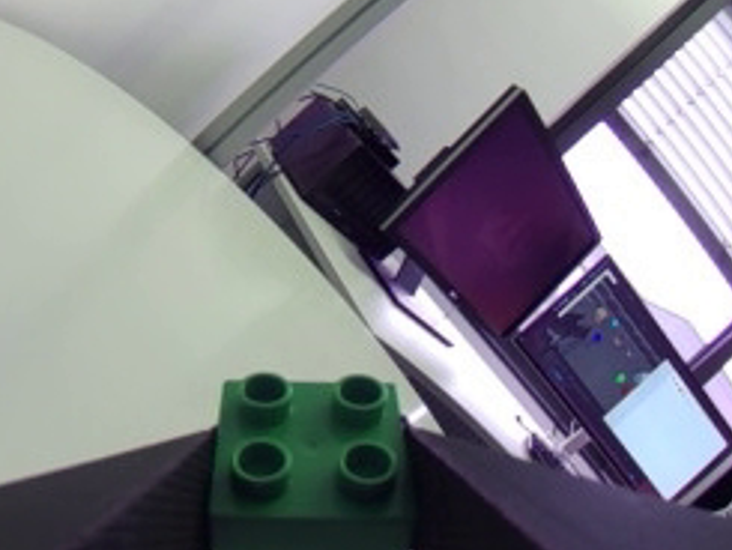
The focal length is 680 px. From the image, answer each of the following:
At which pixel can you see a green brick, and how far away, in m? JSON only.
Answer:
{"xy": [315, 482], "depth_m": 0.100}

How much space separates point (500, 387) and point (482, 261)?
601 millimetres

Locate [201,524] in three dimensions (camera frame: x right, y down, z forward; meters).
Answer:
(-0.024, 0.037, 0.094)

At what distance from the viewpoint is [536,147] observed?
5.153 ft

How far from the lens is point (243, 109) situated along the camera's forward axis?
3.631 feet

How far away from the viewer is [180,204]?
79.8 cm

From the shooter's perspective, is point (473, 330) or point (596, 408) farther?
point (473, 330)

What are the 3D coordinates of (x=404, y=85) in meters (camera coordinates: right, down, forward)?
(0.146, -0.680, 2.377)

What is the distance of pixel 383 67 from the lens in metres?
2.366

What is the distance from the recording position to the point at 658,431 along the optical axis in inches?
78.65

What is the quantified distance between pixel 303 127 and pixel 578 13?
1.338 m

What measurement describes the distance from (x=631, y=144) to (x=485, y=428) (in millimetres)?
1651

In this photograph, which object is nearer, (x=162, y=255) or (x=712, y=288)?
(x=162, y=255)

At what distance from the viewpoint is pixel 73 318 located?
0.426 metres

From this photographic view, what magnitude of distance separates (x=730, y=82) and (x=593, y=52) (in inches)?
27.53

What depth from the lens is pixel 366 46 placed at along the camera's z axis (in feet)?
7.724

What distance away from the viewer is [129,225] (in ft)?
2.044

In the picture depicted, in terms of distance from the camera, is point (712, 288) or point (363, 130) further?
point (712, 288)
